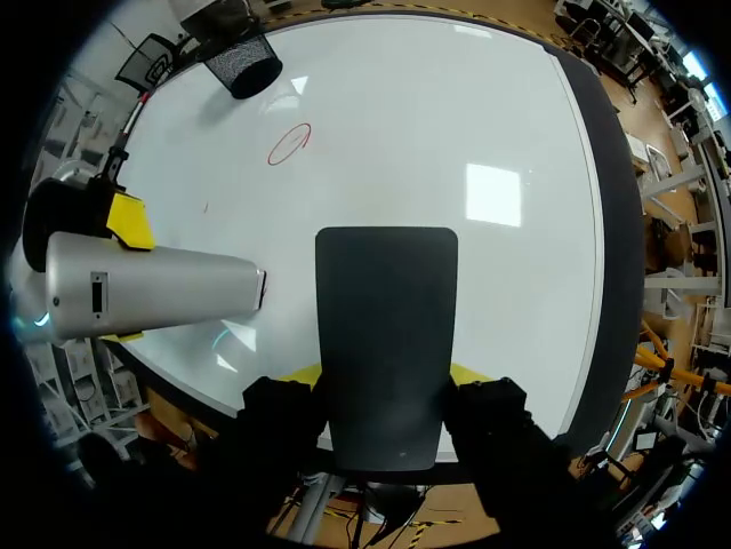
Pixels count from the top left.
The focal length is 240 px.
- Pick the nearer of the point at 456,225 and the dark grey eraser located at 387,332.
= dark grey eraser located at 387,332
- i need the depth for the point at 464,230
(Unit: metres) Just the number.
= 0.195
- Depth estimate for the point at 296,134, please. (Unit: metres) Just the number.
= 0.210
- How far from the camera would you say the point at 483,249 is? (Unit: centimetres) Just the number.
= 19.3
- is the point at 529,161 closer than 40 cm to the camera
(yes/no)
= Yes
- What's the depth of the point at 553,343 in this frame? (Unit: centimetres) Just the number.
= 18.6
